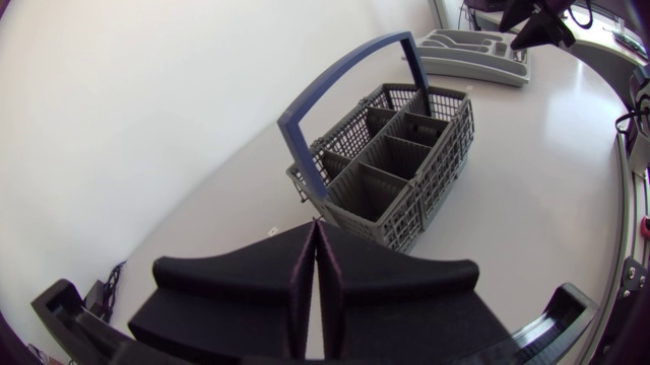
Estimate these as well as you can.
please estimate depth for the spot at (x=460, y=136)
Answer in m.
approximately 0.243 meters

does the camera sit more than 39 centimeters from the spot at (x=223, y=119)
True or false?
true

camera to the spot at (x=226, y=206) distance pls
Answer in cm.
approximately 50.9 centimeters

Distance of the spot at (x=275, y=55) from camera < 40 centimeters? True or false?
false

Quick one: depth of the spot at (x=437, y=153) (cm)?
approximately 21.1 centimeters

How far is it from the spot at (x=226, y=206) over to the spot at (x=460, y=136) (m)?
approximately 0.488 meters

